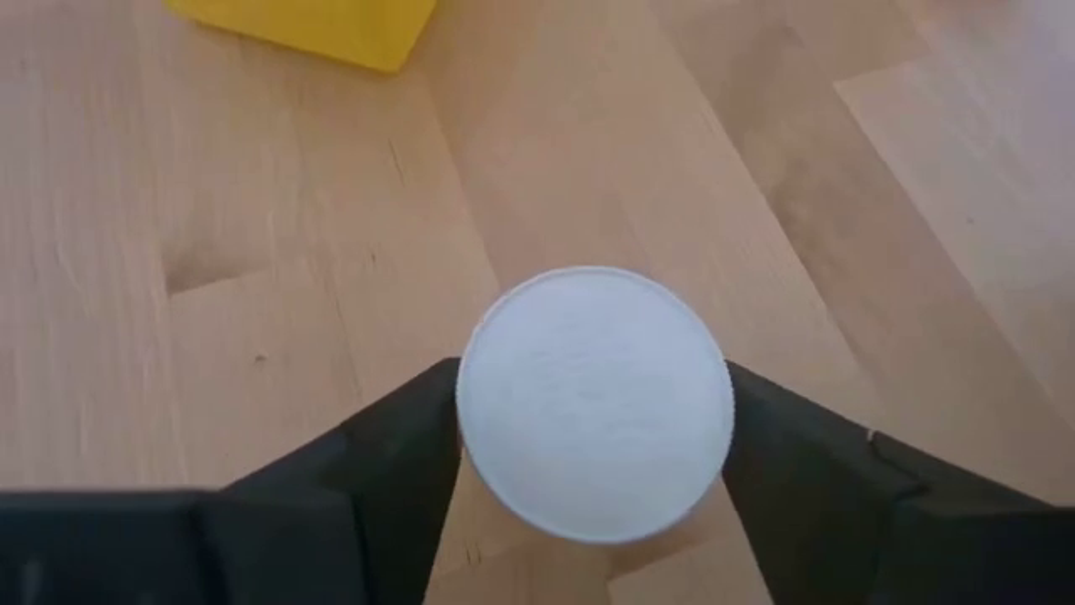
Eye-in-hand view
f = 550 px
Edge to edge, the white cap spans 49 mm.
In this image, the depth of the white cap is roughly 97 mm.
